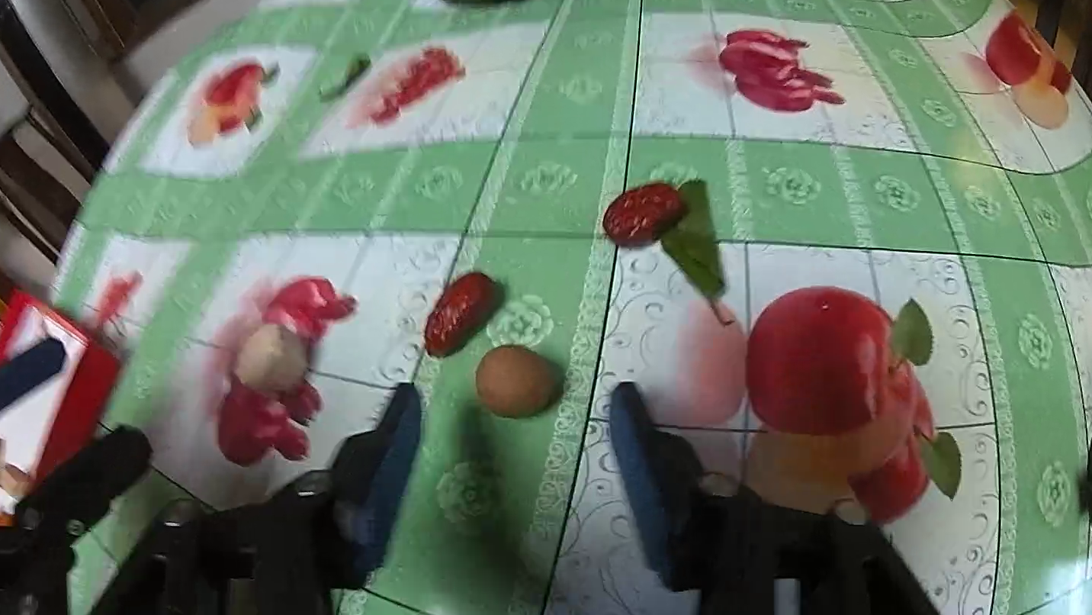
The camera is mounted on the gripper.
Do you know how wide the brown fruit at pixel <515, 382> is? I need it in inches. Round it. Reply in plain English.

1 inch

